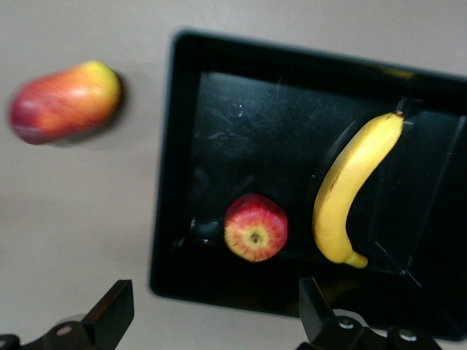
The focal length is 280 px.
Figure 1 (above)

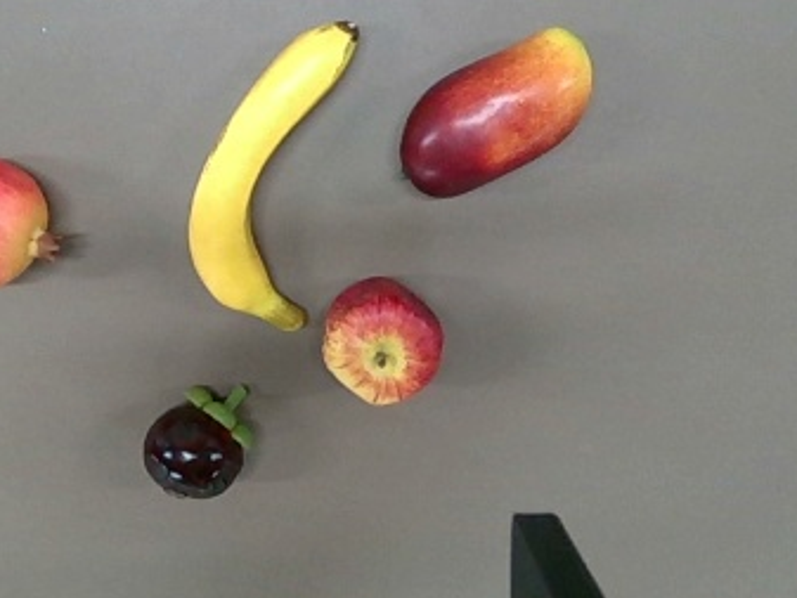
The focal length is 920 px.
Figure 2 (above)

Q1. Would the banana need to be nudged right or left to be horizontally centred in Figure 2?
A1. right

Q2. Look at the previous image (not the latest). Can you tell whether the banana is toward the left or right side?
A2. right

